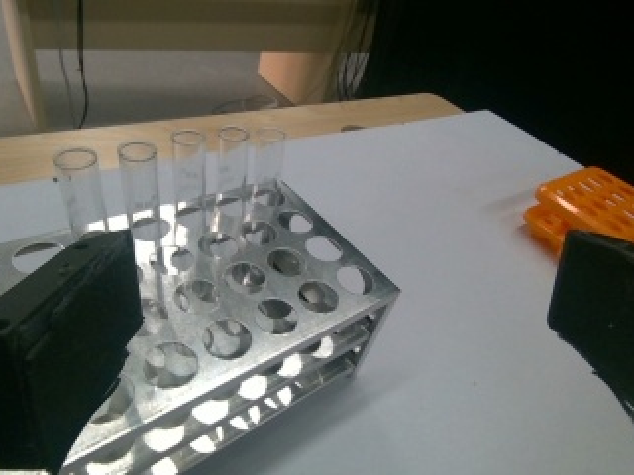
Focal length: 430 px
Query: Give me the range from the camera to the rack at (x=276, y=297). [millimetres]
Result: 185 millimetres
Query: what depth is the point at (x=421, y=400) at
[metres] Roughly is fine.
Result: 0.25 metres
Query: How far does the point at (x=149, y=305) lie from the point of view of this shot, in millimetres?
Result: 166 millimetres
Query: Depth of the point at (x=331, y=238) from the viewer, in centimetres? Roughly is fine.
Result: 23 centimetres
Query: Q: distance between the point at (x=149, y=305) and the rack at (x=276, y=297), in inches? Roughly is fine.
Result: 2 inches
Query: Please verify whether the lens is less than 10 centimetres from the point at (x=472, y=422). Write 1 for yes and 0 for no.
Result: 0
